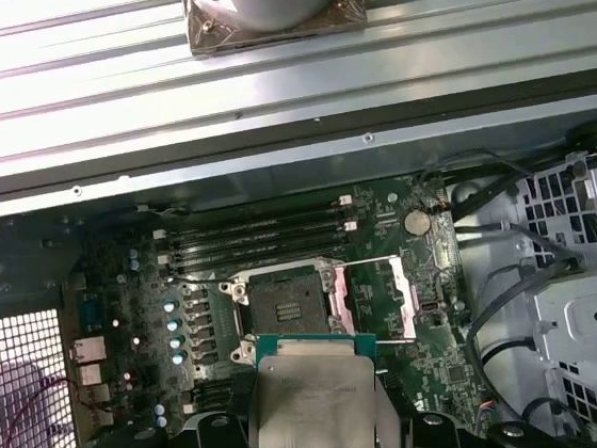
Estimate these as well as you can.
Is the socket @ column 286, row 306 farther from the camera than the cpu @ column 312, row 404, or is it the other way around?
That would be the socket.

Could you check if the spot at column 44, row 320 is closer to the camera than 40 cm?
Yes

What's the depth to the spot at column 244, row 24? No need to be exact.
It's roughly 36 cm from the lens.

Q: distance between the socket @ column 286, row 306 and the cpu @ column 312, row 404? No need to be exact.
18 cm or so.

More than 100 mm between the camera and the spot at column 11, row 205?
Yes

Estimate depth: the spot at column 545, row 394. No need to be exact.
The depth is 35 cm.

